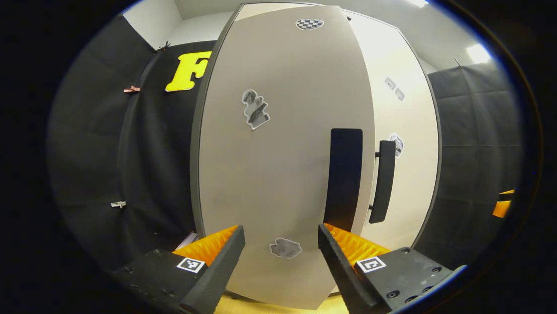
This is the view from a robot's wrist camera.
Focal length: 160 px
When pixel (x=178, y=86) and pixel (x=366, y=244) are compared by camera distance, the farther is pixel (x=178, y=86).
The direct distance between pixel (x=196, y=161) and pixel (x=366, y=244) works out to 26.0 centimeters.
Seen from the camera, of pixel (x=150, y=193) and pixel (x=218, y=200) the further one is pixel (x=150, y=193).
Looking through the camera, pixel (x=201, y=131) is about 23.5 centimeters away.
